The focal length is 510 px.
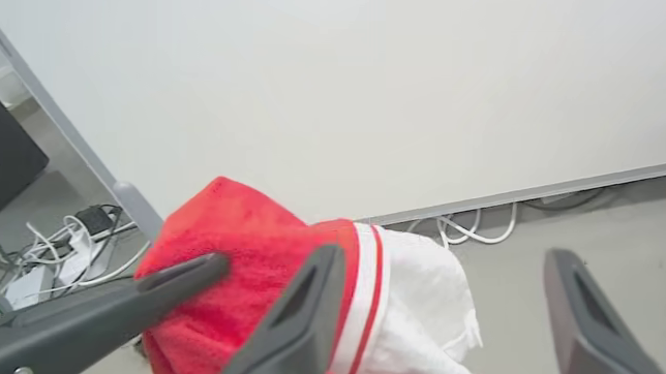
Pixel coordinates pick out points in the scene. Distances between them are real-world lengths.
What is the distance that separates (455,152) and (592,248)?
0.806 ft

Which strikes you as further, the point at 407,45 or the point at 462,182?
the point at 462,182

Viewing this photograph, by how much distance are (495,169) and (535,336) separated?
0.250 meters

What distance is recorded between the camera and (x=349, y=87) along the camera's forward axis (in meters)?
0.710

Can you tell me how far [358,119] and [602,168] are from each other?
0.358 meters

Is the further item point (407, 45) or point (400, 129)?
point (400, 129)

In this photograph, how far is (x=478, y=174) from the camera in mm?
731

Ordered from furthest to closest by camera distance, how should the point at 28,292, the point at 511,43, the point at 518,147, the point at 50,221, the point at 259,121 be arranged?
the point at 50,221, the point at 28,292, the point at 259,121, the point at 518,147, the point at 511,43

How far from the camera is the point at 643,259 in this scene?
619 mm

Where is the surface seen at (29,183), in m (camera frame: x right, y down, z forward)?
(-1.122, -0.004, 2.168)

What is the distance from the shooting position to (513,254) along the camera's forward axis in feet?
2.414

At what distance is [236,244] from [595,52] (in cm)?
56.0

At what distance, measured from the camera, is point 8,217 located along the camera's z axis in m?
1.939

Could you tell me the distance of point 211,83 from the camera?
766mm

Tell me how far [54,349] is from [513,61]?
1.932 ft

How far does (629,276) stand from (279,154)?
0.538 m

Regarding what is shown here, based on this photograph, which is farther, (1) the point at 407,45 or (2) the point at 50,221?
(2) the point at 50,221

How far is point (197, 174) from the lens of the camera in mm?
873

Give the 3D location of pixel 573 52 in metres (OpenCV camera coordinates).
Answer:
(0.293, -0.170, 0.594)

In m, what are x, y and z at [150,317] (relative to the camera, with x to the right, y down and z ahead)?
(-0.059, 0.044, 0.179)

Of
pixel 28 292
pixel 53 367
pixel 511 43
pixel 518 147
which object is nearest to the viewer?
pixel 53 367

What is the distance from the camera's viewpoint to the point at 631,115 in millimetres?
614

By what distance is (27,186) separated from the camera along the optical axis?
215.7 cm
